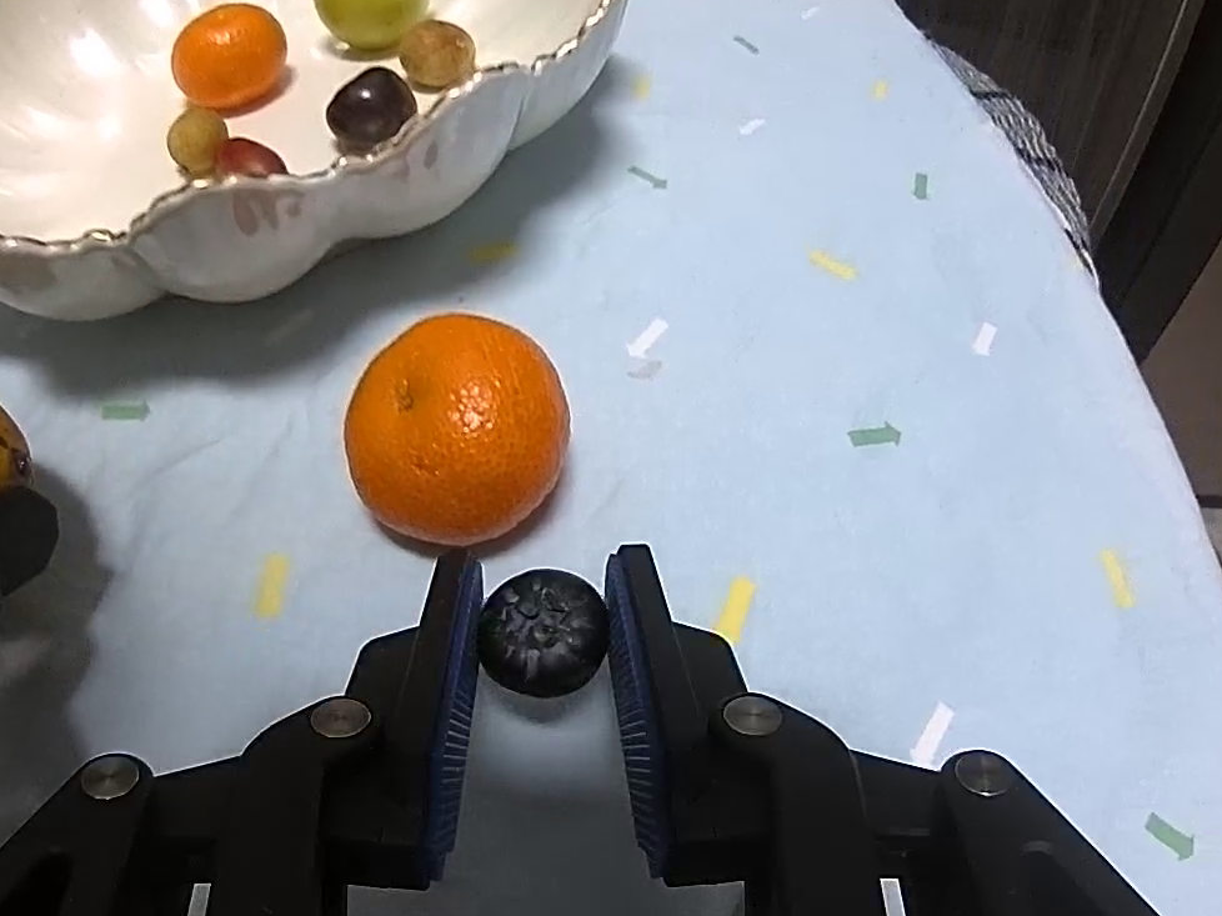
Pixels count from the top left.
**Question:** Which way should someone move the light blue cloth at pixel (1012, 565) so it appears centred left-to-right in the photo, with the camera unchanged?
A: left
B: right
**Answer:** A

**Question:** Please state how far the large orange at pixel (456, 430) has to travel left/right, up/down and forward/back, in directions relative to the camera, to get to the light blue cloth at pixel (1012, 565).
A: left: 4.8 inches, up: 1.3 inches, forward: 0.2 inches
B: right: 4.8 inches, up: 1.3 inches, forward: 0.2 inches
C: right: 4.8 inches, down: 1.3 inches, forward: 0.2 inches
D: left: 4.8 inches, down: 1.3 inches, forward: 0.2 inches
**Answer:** C

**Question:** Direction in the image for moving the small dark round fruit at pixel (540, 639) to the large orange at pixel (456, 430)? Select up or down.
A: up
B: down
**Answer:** A

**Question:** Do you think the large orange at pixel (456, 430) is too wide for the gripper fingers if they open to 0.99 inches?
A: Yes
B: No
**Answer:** A

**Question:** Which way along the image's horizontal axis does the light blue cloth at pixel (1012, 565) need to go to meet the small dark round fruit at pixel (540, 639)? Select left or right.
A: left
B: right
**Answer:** A

